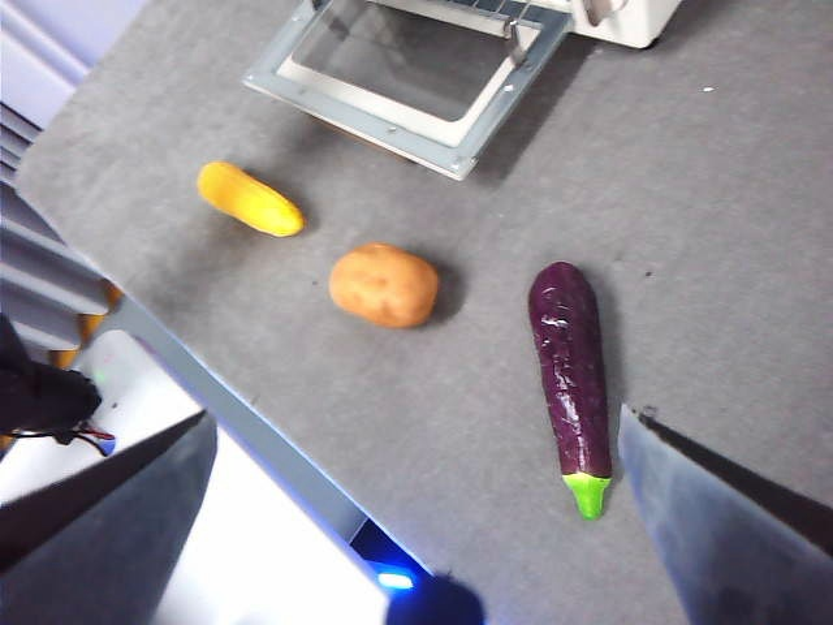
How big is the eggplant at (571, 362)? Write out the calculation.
Physical span ≈ 16.5 cm
Opposite edges: (555, 264), (597, 515)
Span in the image = √((597 - 555)² + (515 - 264)²) = 254 px
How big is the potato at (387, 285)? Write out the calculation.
Physical span ≈ 8.4 cm
Opposite edges: (336, 264), (432, 305)
Span in the image = √((432 - 336)² + (305 - 264)²) = 104 px
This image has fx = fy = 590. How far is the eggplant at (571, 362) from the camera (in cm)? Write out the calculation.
Depth = focal length × physical span / span in the image = 590 × 16.5 / 254 = 38.3 cm
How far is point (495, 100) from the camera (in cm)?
46.7
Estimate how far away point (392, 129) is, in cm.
49.4
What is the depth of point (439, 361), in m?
0.452
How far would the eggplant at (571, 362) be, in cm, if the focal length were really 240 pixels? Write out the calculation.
Depth = focal length × physical span / span in the image = 240 × 16.5 / 254 = 15.6 cm
